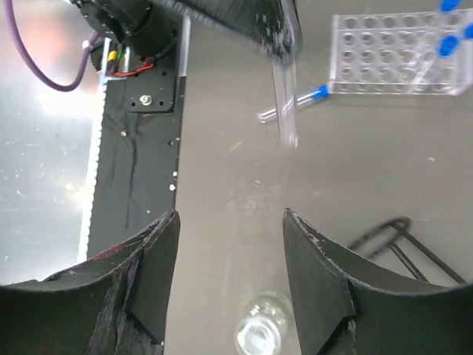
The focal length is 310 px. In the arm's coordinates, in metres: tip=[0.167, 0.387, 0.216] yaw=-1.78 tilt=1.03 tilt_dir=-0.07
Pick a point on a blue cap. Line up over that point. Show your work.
Blue cap: at (450, 5)
Going straight down, the gripper lands at: (270, 221)
Error right in the image ≈ 0.157 m
Error up in the image ≈ 0.173 m
Image right, in the arm's axes = (cos(yaw), sin(yaw)) = (cos(-1.78), sin(-1.78)) = (-0.208, -0.978)
Image up, in the arm's axes = (-sin(yaw), cos(yaw)) = (0.978, -0.208)
Move = error right * image right + error up * image up = 0.157 * (-0.208, -0.978) + 0.173 * (0.978, -0.208) = (0.137, -0.190) m
New position = tip + move = (0.167, 0.387) + (0.137, -0.190) = (0.304, 0.197) m
Distance to move = sqrt(0.137^2 + (-0.190)^2) = 0.234 m
Lined up before the move (within 0.02 m)? 0.234 >= 0.02, so no
